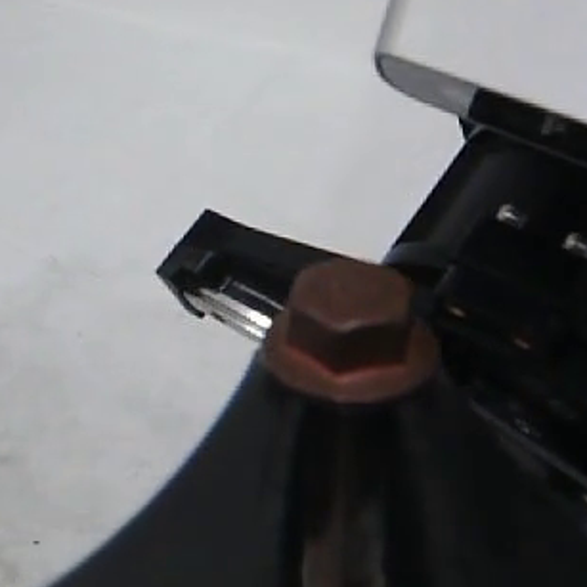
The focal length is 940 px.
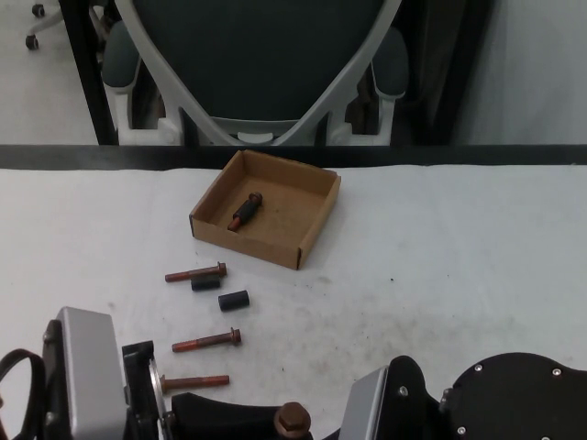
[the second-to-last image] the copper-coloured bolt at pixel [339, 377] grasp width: 2.0 cm.
